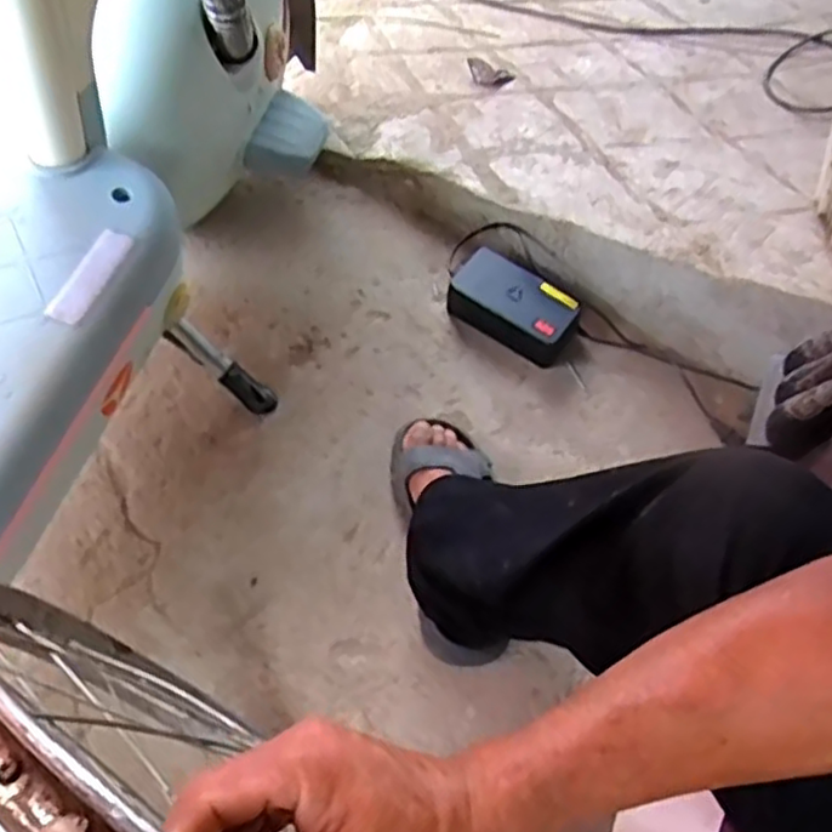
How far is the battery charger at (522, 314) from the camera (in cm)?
102.9
